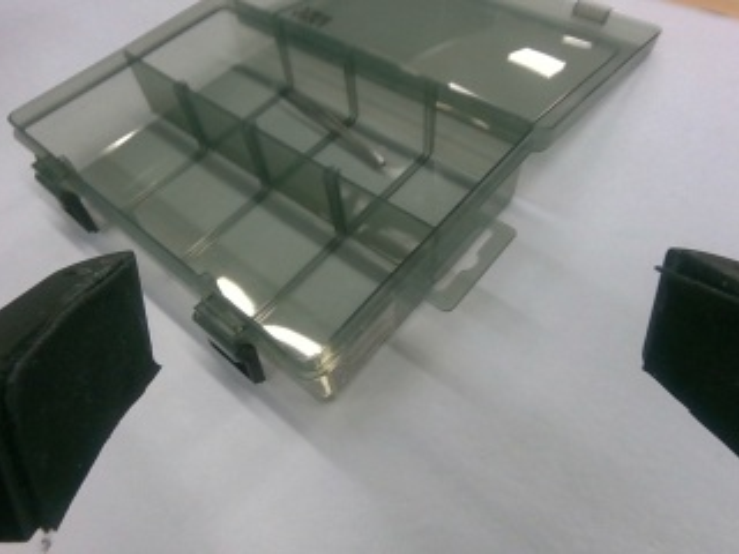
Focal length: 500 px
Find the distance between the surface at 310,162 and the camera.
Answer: Around 19.7 cm
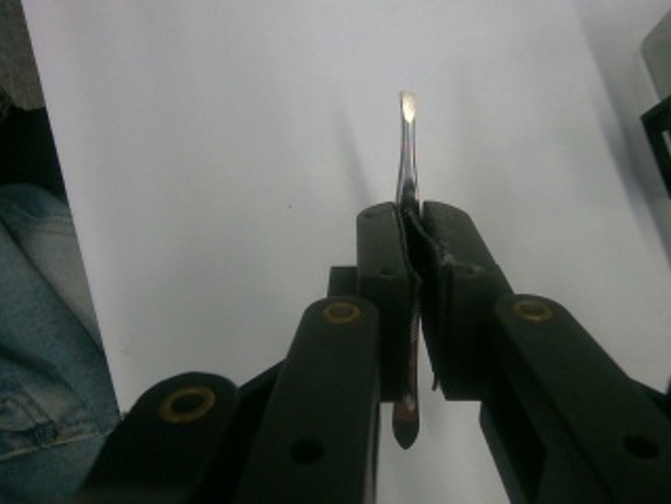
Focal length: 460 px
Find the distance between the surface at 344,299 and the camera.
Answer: Around 7.9 cm
